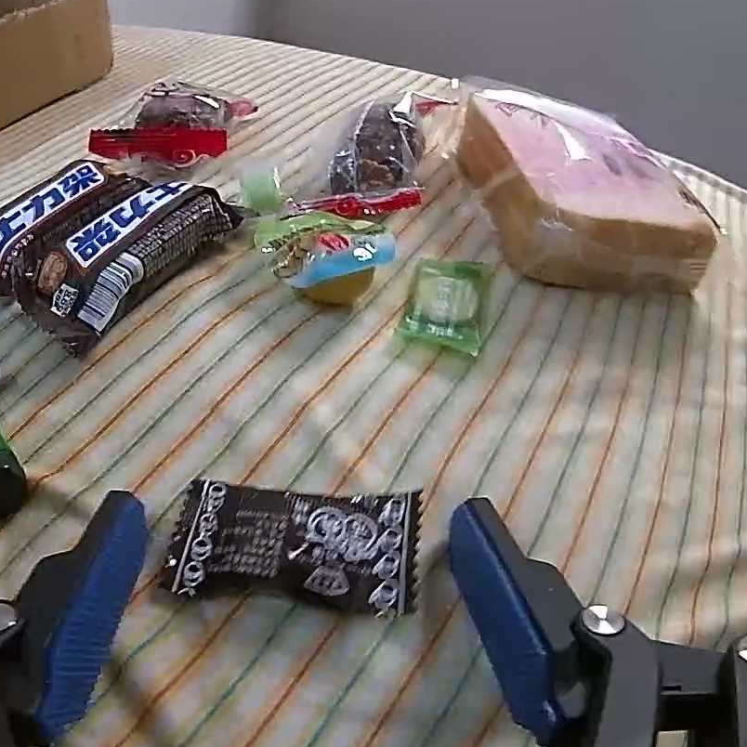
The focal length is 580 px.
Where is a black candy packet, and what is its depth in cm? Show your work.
Location: (295, 551)
Edge pixels: (171, 541), (415, 555)
Size in the image = sqrt((415 - 171)**2 + (555 - 541)**2) = 244 px
Real size ~ 5.0 cm
Distance = focal length * real size / size in the image = 580 * 5.0 / 244 = 11.9 cm
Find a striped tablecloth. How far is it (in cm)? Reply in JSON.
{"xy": [707, 421], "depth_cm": 13.9}
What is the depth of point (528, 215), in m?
0.172
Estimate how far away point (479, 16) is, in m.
0.617
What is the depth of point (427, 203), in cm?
21.2
